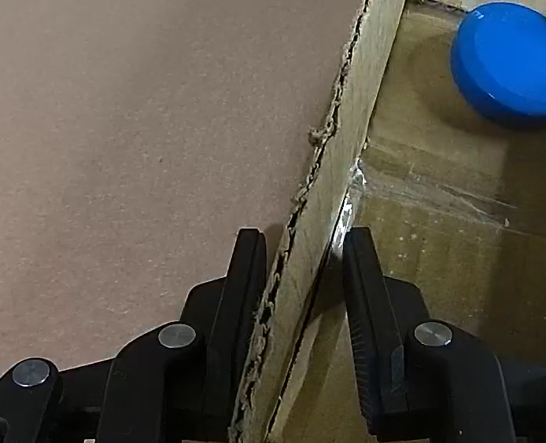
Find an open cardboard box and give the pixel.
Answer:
(362, 100)

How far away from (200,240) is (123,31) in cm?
9.3

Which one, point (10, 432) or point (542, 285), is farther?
point (542, 285)

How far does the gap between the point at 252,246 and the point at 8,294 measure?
0.088 meters

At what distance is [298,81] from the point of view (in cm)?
16.4

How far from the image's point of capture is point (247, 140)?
0.156 m

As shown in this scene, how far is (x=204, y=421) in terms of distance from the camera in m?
0.073

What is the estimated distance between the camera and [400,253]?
13.5cm

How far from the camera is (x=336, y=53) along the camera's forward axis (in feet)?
0.551

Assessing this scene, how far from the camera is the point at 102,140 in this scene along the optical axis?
0.158m

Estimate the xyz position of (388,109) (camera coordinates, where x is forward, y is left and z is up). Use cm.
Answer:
(15.4, -3.8, 3.6)

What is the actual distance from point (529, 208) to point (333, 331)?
0.072m

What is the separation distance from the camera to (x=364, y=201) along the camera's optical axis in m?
0.141

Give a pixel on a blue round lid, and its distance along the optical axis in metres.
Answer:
(519, 64), 0.141 metres

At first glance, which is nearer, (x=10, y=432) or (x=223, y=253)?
(x=10, y=432)

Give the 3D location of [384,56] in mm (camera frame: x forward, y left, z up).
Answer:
(140, -34, 50)

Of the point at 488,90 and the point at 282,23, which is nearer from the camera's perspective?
the point at 488,90

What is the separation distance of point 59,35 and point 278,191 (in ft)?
0.375

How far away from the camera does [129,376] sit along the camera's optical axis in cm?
7.4
